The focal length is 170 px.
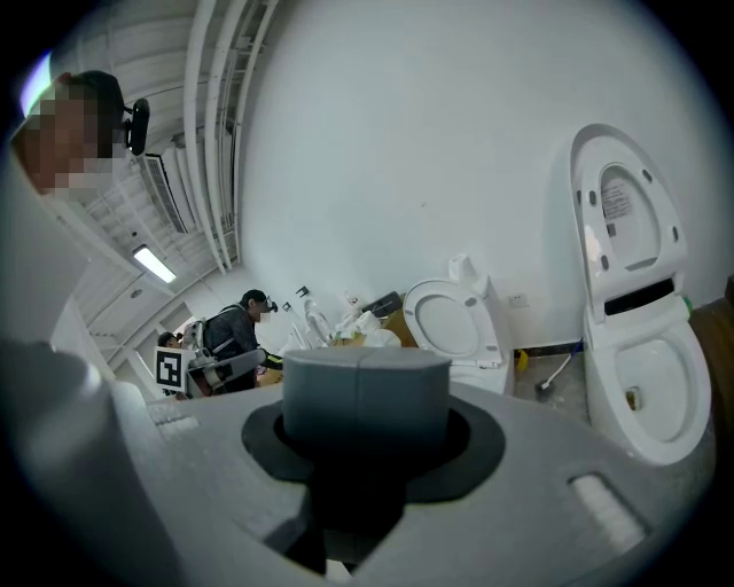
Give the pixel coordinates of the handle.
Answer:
[563, 367]

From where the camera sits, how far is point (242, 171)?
1451 mm

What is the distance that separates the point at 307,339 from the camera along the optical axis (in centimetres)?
220.6

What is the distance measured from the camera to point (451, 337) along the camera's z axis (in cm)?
65.6

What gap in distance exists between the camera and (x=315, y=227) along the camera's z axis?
1267mm

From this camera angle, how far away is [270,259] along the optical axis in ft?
7.275

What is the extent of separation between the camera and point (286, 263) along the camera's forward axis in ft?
6.380

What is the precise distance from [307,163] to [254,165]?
87.1 centimetres

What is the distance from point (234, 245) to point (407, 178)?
366.6cm

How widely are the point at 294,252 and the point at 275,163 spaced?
85.9 centimetres

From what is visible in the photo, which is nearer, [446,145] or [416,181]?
[446,145]

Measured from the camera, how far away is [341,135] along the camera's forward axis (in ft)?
2.380

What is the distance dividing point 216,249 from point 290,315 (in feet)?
5.857

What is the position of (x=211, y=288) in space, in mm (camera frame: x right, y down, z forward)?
(-3499, 3, 3055)

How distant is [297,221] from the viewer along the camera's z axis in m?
1.370

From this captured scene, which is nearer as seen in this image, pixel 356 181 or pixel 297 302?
pixel 356 181

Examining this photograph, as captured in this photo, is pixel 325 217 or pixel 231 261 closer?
pixel 325 217

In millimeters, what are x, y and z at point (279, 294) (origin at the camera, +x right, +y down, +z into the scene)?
(-1593, 103, 2850)
